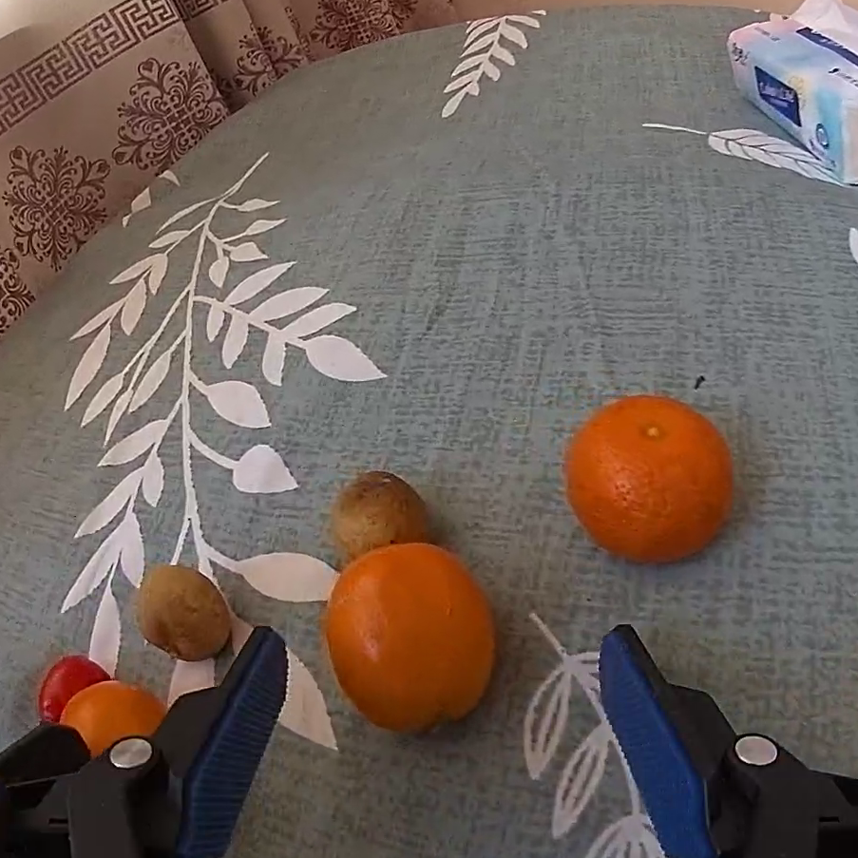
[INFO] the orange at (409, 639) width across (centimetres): 4
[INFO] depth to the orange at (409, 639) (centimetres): 11
